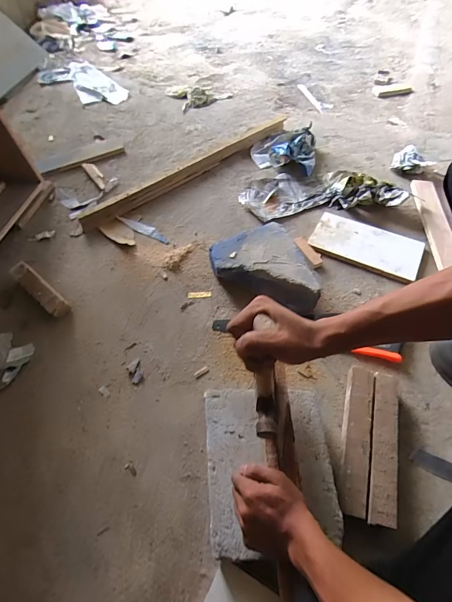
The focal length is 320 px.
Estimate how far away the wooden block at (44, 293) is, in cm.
78.5
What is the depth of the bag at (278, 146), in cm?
105.4
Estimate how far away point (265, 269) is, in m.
0.74
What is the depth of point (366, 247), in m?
0.82
